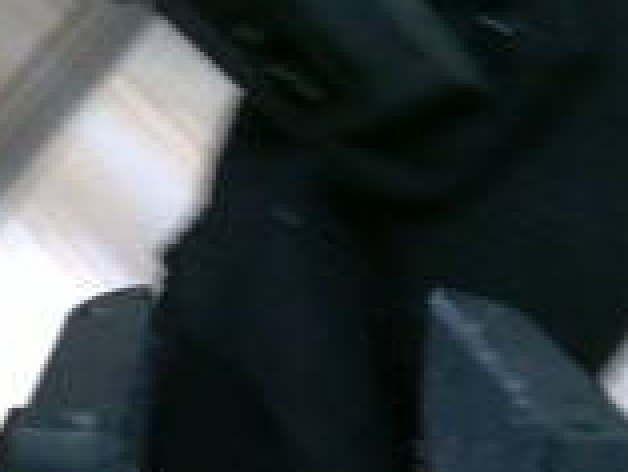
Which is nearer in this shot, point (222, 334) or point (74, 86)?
point (222, 334)

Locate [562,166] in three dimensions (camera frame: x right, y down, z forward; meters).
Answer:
(0.036, -0.010, 0.133)

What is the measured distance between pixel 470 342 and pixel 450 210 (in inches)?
1.96

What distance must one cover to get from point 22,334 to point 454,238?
8.1cm

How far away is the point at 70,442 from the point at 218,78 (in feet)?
0.365

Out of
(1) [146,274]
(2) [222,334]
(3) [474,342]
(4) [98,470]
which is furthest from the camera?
(1) [146,274]

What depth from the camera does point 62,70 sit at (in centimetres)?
17.4

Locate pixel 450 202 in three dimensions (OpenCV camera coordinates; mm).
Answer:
(20, -5, 135)

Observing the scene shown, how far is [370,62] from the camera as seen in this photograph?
0.108 metres

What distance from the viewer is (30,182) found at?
6.58 inches

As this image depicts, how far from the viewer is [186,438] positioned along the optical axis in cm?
13.1

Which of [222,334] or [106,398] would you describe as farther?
[222,334]

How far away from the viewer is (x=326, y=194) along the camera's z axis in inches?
5.38

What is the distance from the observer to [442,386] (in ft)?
0.312

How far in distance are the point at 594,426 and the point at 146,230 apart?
105 mm

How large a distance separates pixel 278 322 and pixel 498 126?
0.043m

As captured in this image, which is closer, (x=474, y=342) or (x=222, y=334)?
(x=474, y=342)

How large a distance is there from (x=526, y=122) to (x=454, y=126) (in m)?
0.011

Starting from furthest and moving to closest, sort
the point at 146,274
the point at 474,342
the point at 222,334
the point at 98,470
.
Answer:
1. the point at 146,274
2. the point at 222,334
3. the point at 474,342
4. the point at 98,470

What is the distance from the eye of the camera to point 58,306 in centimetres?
15.8

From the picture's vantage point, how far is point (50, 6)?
17.9cm

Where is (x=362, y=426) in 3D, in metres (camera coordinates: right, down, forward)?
(0.006, 0.026, 0.120)

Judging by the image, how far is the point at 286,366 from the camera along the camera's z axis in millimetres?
130
